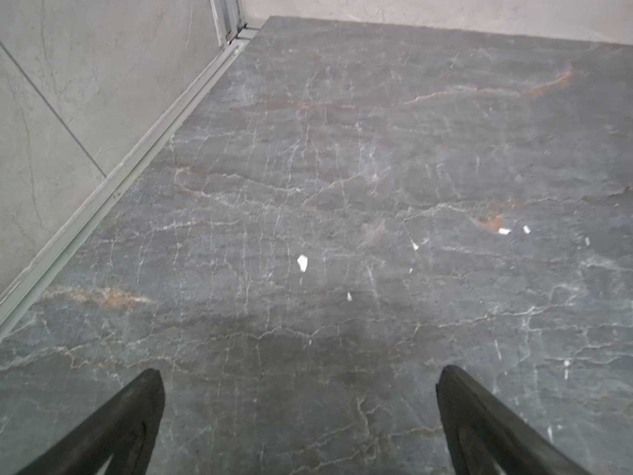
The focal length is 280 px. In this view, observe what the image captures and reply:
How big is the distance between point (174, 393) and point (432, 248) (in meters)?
0.163

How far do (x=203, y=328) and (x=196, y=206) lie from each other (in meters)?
0.087

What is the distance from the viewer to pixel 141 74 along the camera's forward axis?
0.291 m

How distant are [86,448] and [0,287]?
0.245 metres

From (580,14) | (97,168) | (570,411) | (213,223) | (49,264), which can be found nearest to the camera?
(570,411)

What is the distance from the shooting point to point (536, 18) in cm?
33.5

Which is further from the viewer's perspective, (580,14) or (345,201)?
(580,14)

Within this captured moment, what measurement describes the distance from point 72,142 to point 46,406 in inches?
8.28

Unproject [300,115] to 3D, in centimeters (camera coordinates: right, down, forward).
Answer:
(-1.6, -10.7, 25.7)

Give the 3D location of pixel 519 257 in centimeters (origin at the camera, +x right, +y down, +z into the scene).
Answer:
(12.2, 1.1, 17.6)

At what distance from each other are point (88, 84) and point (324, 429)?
321mm

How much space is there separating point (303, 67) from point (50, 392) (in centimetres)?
32.3

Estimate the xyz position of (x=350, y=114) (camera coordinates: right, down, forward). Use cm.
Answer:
(3.0, -10.5, 25.5)

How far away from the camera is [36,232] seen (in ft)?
0.738

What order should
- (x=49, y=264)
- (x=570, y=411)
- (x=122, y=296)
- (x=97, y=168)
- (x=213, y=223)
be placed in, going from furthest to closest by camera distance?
(x=97, y=168) > (x=49, y=264) > (x=213, y=223) > (x=122, y=296) > (x=570, y=411)

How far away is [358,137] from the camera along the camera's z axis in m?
0.239

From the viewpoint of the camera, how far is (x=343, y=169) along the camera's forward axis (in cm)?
21.9

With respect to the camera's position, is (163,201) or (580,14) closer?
(163,201)

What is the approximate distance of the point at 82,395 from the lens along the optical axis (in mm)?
137

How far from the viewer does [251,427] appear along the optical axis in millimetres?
130

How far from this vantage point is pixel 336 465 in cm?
12.3

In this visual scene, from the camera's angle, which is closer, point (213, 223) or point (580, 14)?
point (213, 223)

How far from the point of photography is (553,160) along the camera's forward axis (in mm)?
220
